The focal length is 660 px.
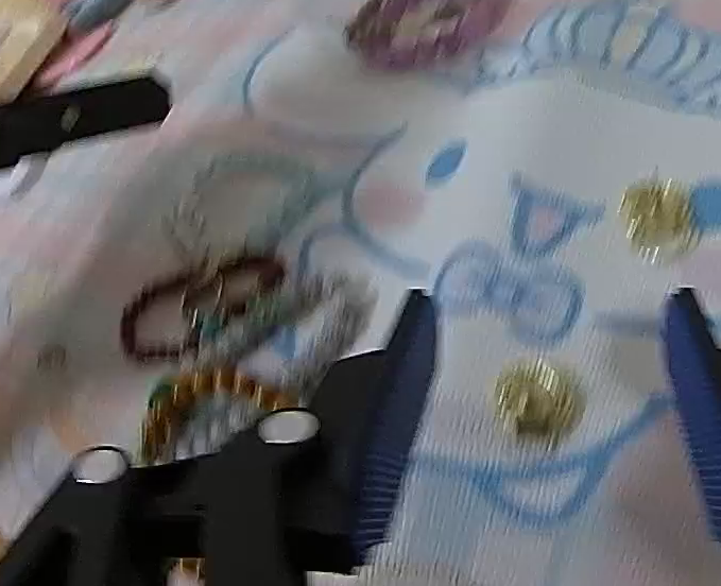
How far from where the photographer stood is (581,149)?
0.624ft

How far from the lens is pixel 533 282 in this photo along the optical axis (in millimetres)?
170

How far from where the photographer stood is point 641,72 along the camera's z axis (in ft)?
0.661

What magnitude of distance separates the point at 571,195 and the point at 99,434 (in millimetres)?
176

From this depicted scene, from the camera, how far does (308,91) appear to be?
281 mm

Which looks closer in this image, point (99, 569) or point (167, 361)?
point (99, 569)

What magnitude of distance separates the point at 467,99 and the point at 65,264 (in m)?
0.196

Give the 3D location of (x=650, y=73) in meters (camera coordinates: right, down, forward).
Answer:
(0.099, -0.075, 0.200)

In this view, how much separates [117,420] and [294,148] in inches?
5.02

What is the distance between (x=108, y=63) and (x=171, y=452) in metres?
0.327

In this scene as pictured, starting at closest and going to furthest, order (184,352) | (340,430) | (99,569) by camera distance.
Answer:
(99,569) < (340,430) < (184,352)

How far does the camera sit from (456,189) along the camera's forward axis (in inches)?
8.06

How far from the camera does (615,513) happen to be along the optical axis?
0.131m

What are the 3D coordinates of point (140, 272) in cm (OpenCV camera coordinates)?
(-8.9, -0.4, 25.3)

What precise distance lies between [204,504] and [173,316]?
15.5 centimetres

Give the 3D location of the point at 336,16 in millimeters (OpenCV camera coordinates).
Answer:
(-17, -138, 313)

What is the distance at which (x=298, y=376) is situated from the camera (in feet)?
0.616

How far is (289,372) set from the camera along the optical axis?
0.624 ft

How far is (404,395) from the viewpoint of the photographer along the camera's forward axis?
0.330 feet

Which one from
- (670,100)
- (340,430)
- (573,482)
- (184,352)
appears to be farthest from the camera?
(184,352)

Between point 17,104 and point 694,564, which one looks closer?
point 694,564

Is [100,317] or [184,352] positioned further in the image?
[100,317]

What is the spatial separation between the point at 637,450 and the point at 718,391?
6.1 cm
